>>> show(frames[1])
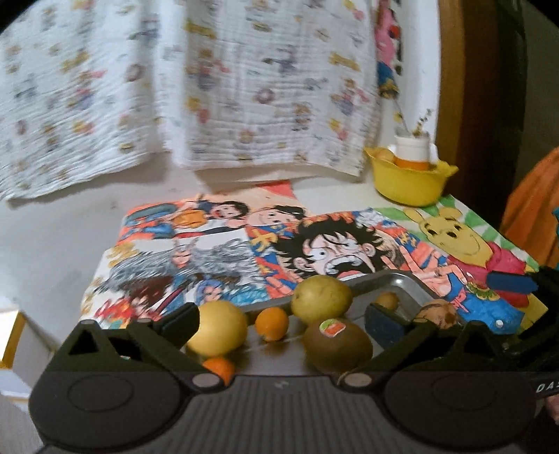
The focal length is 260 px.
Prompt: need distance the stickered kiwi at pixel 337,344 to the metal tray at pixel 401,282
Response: ~7 inches

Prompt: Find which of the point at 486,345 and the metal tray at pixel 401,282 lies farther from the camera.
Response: The metal tray at pixel 401,282

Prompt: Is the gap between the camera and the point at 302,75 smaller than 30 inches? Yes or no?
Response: Yes

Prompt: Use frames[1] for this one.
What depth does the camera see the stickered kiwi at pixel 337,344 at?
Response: ~8 inches

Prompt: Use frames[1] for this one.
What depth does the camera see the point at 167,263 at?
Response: ~14 inches

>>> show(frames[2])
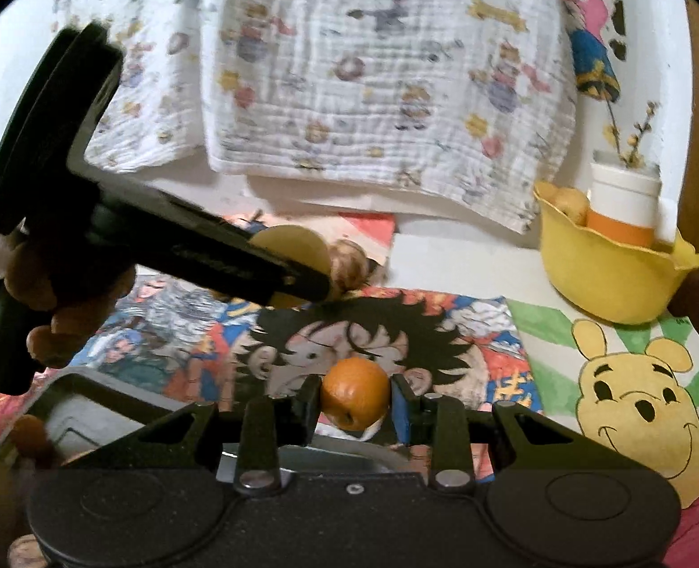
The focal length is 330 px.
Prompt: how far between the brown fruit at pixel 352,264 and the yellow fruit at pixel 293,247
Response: ~5 inches

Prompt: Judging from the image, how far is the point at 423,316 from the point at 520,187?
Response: ~8 inches

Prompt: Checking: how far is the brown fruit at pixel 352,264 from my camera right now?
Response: ~12 inches

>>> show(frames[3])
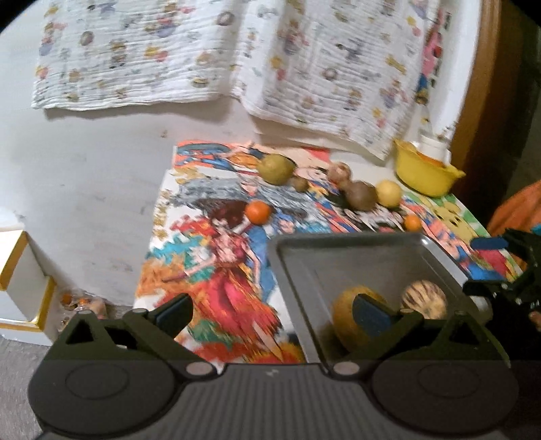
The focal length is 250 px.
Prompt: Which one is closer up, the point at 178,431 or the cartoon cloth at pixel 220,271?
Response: The point at 178,431

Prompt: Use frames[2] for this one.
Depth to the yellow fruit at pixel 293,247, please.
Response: ~8 inches

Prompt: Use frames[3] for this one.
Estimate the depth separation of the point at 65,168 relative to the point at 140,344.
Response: ~16 inches

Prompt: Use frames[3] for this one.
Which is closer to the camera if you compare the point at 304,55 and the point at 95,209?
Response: The point at 304,55

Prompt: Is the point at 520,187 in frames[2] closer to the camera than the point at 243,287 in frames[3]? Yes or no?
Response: No

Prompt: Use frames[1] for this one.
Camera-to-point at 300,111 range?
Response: ~19 inches

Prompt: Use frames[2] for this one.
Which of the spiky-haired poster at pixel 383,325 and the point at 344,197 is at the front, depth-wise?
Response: The spiky-haired poster at pixel 383,325

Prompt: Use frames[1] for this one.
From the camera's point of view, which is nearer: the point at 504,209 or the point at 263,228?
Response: The point at 263,228

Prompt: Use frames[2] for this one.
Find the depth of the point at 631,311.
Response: ~9 inches

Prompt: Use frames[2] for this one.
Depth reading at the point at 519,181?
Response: ~14 inches

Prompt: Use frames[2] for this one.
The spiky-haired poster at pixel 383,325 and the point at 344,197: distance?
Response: ~9 inches

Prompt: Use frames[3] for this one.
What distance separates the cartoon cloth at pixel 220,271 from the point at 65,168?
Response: ~22 inches

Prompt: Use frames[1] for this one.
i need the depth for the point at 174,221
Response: ~18 inches

